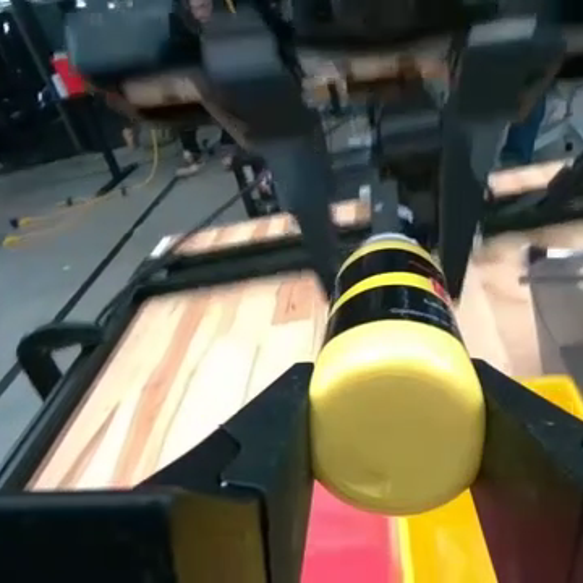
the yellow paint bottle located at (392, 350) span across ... 0.028 m
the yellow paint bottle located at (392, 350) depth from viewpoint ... 0.090 m
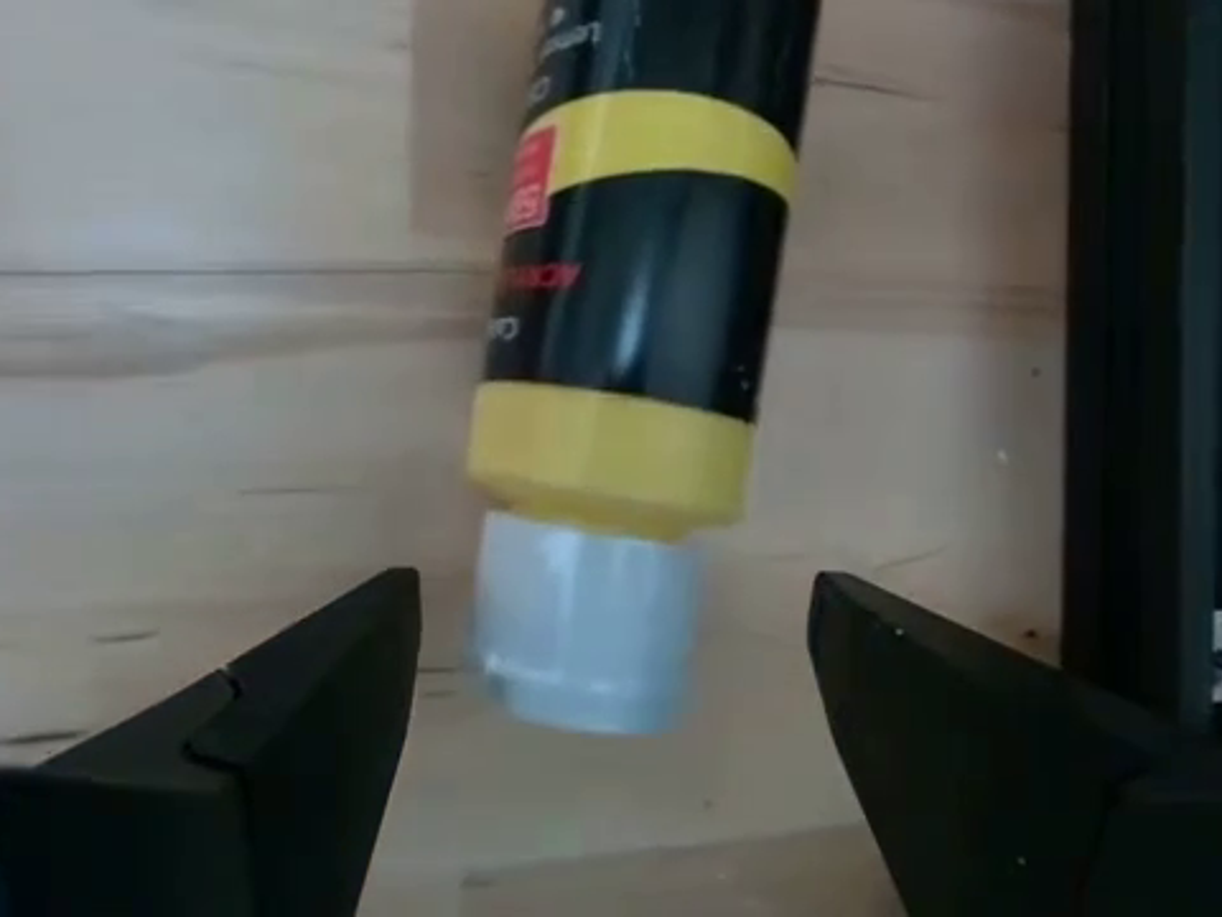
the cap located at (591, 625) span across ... 0.025 m
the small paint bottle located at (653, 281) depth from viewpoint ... 0.086 m
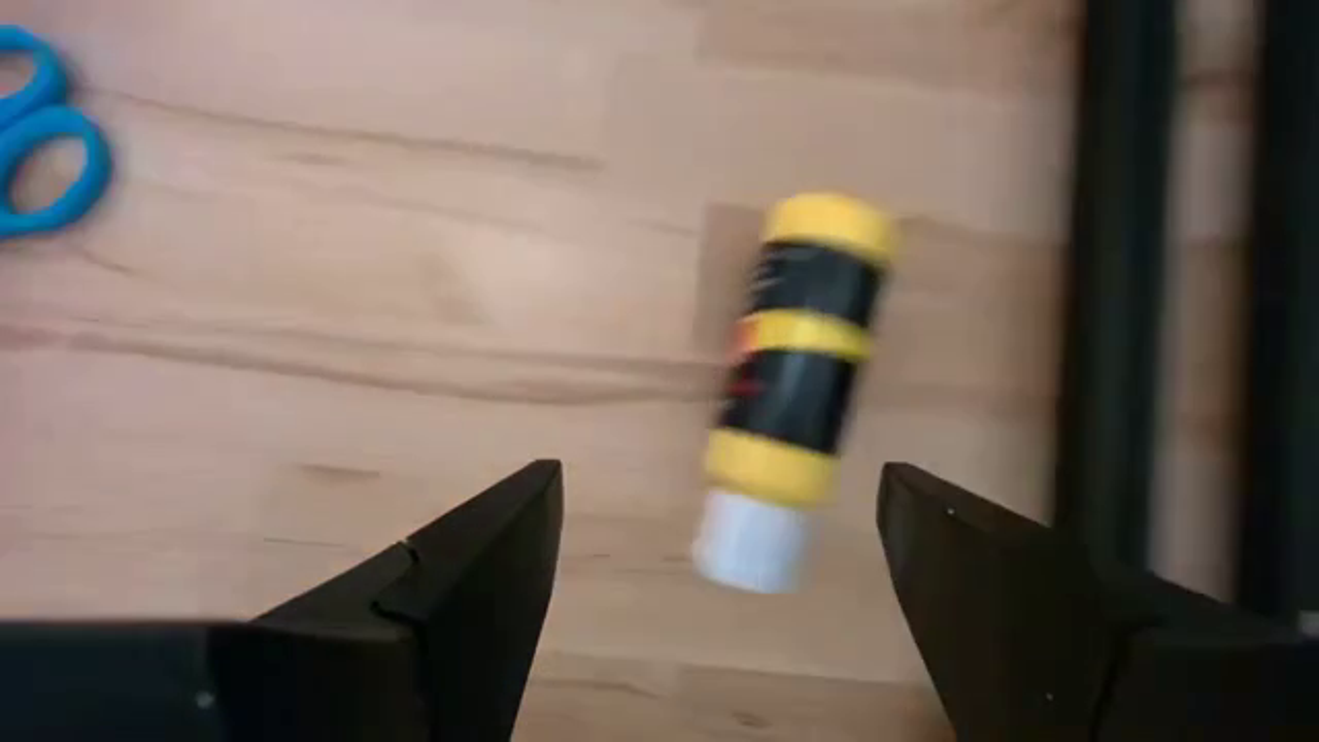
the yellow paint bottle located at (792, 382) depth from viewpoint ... 0.162 m
